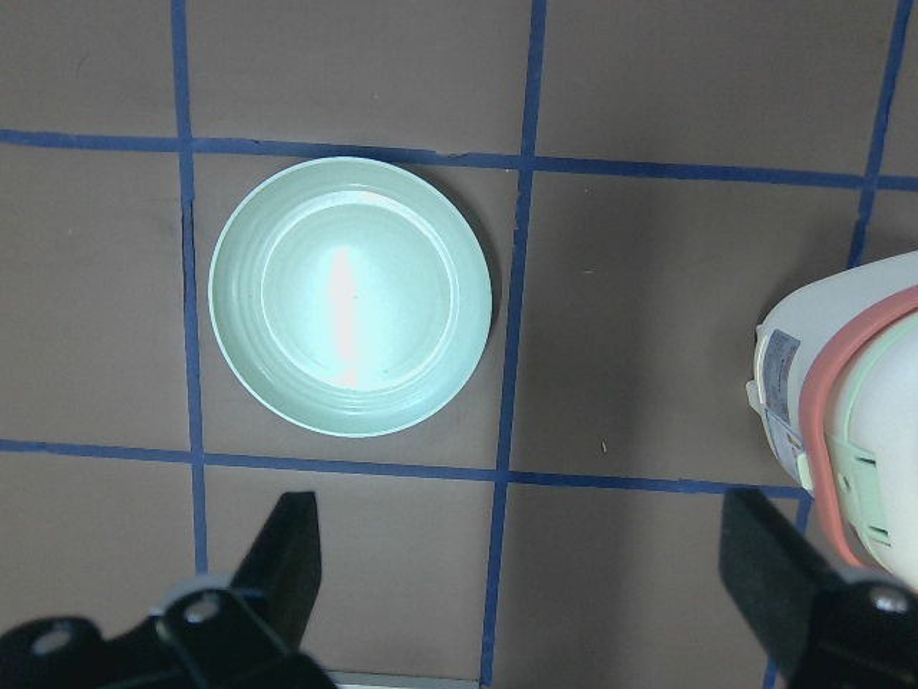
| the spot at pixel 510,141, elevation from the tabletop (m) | 0.00 |
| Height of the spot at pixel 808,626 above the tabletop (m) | 0.39 |
